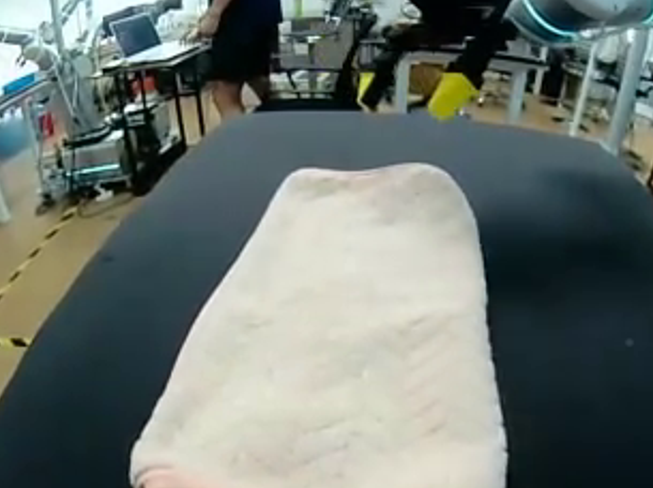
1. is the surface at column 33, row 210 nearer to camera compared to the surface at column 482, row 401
Nope
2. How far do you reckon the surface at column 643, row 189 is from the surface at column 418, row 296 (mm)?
504 millimeters
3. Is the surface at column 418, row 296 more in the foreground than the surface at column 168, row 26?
Yep
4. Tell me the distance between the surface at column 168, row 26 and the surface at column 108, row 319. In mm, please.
3516 millimeters
